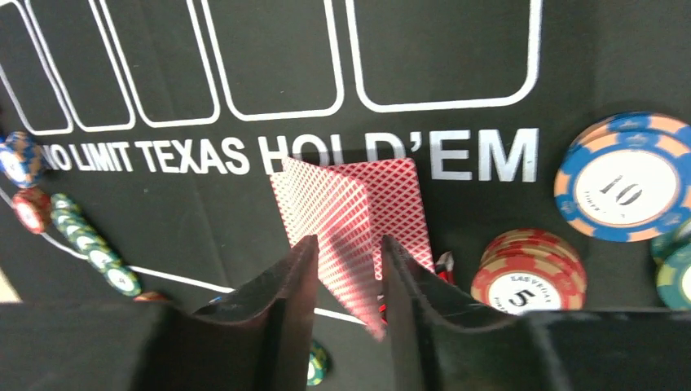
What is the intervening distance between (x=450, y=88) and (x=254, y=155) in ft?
0.370

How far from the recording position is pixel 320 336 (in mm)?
238

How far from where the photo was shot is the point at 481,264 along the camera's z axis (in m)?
0.154

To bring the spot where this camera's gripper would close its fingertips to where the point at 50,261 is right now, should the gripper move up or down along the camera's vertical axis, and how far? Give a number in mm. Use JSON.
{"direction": "down", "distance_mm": 44}

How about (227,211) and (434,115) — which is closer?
(434,115)

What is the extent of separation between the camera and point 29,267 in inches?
17.06

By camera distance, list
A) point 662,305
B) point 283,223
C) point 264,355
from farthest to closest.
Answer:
point 283,223 → point 662,305 → point 264,355

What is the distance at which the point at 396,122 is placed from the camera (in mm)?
156

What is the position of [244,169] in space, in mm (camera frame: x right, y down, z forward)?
(-63, -18, 208)

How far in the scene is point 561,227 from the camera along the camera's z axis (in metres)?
0.142

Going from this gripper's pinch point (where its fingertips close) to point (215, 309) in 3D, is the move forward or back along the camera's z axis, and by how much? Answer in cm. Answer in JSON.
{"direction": "back", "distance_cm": 7.3}

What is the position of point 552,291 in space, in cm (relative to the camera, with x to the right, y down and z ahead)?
(7.7, 3.5, 13.6)

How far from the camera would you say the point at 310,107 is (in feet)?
0.563

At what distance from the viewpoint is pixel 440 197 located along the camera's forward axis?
6.32 inches

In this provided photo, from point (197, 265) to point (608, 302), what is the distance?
257mm

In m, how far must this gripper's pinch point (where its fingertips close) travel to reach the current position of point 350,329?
0.093

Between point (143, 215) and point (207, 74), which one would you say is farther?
point (143, 215)

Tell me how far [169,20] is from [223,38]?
3.8 cm

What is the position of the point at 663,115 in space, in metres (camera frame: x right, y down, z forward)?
(0.101, -0.028, 0.113)

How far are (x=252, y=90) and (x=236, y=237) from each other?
101 millimetres

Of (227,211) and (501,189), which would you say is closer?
(501,189)

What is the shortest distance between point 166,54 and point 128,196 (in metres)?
0.130

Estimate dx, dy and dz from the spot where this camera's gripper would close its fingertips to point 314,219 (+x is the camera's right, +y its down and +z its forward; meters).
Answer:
(-0.016, -0.017, 0.019)

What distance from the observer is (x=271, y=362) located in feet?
0.228

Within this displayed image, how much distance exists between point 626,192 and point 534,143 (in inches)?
1.34

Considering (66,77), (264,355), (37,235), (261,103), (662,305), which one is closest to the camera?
(264,355)

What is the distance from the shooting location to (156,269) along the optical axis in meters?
0.299
